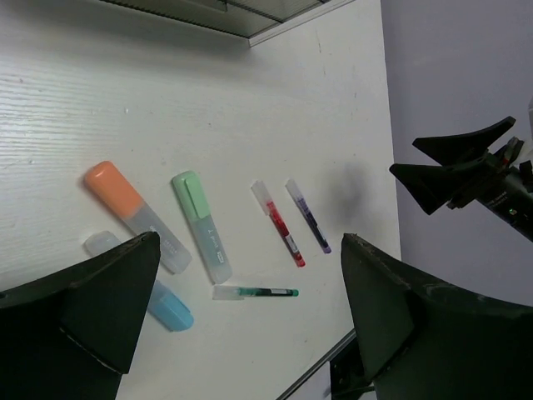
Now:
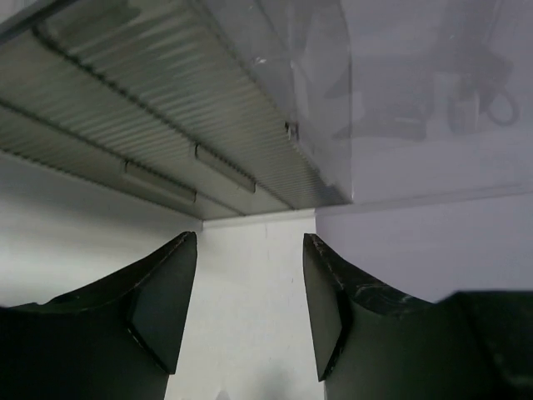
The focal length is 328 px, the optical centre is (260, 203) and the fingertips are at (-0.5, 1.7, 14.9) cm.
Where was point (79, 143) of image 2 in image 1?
out of view
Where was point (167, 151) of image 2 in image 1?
out of view
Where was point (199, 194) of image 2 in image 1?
[229, 3]
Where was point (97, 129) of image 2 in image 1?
out of view
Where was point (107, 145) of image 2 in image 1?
out of view
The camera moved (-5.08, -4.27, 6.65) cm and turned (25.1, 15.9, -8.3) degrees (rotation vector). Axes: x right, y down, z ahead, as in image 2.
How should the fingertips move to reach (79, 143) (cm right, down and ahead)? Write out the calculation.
Same point in image 1: out of view, so can't triangulate
Depth by eye ≈ 17.7 cm
Right of the camera = (x - centre x) * depth / focal length = (79 - 260) * 17.7 / 328 = -9.8 cm
Down from the camera = (y - centre y) * depth / focal length = (143 - 203) * 17.7 / 328 = -3.2 cm
Offset = (right, down, depth) - fingertips = (-9.8, -3.2, 17.7) - (-0.5, 1.7, 14.9) = (-9.3, -4.9, 2.8) cm
Between the fingers? no
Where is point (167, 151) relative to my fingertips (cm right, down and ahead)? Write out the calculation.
Same point in image 1: out of view, so can't triangulate
Depth by eye ≈ 18.7 cm
Right of the camera = (x - centre x) * depth / focal length = (167 - 260) * 18.7 / 328 = -5.3 cm
Down from the camera = (y - centre y) * depth / focal length = (151 - 203) * 18.7 / 328 = -3.0 cm
Offset = (right, down, depth) - fingertips = (-5.3, -3.0, 18.7) - (-0.5, 1.7, 14.9) = (-4.8, -4.7, 3.8) cm
Between the fingers? no
